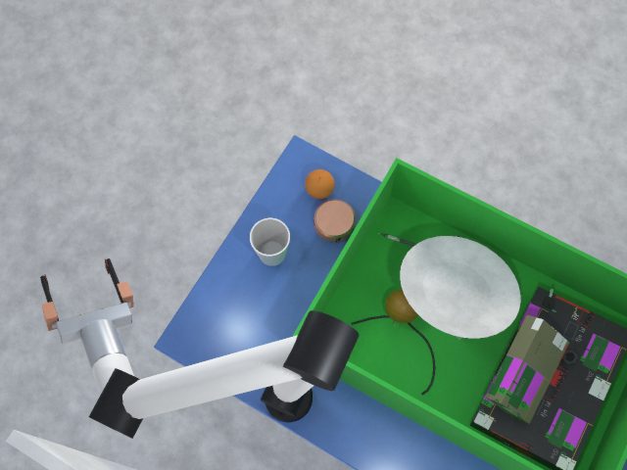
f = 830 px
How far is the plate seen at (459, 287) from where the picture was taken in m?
The plate seen at (459, 287) is at a depth of 1.57m.
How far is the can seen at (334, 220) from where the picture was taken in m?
The can seen at (334, 220) is at a depth of 1.70m.
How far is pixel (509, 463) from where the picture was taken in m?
Pixel (509, 463) is at a depth of 1.47m.
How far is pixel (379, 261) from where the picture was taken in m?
Pixel (379, 261) is at a depth of 1.70m.
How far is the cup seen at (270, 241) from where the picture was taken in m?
The cup seen at (270, 241) is at a depth of 1.72m.
